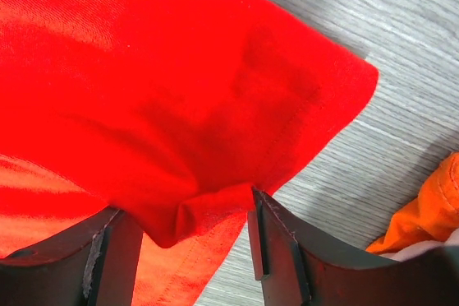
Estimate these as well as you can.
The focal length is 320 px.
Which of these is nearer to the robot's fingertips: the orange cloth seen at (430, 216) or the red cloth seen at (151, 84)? red cloth
